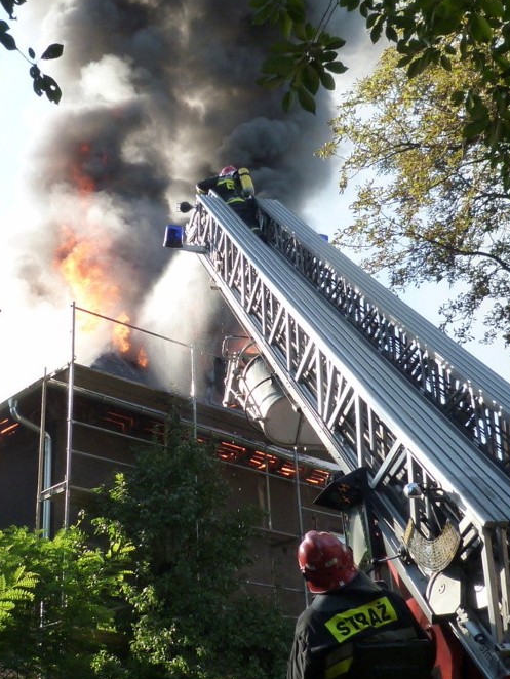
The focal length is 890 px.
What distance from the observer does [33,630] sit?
23.8ft

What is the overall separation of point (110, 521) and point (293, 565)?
4.59 metres

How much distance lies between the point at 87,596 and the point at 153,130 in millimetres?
19592

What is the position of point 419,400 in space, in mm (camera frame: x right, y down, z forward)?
(1200, 451, 6647)

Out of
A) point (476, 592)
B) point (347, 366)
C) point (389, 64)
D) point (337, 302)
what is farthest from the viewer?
point (389, 64)

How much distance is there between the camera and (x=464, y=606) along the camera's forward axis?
14.7ft

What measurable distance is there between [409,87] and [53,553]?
8122 mm

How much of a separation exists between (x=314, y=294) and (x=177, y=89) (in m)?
18.9

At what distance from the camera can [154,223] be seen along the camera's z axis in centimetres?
2338

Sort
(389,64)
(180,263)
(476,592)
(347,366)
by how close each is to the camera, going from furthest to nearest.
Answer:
1. (180,263)
2. (389,64)
3. (347,366)
4. (476,592)

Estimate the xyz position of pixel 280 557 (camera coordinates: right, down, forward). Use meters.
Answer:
(0.40, 3.44, 14.03)

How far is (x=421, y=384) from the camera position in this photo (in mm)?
7340

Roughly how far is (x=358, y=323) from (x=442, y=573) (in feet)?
13.2

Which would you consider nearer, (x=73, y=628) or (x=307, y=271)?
(x=73, y=628)

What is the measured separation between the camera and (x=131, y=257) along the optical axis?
22113 millimetres

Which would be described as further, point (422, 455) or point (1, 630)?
point (1, 630)

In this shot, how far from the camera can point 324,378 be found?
7.30m

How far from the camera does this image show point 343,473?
20.3 feet

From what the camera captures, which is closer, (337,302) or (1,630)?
(1,630)

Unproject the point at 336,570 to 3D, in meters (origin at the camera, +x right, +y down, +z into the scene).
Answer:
(0.40, 1.16, 4.47)

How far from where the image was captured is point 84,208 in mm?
23501

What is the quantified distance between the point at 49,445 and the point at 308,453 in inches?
168

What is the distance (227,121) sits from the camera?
2493cm
